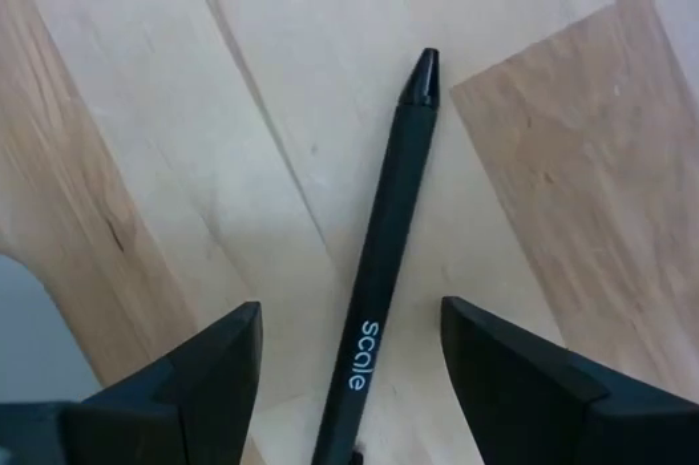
I want to know the distance between the gripper fingertips and the black pen. Answer in inches. Number only.
0.7
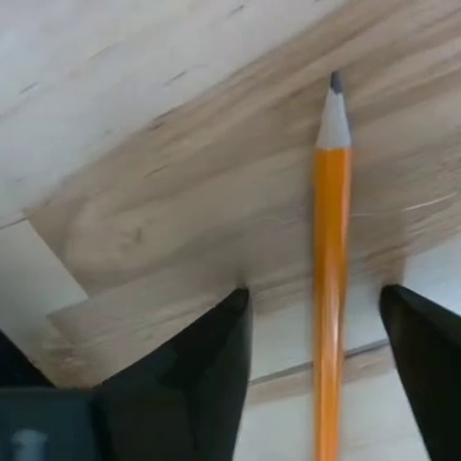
I want to know the distance between the gripper fingertips and the orange pencil. Answer in inches. Number only.
0.5
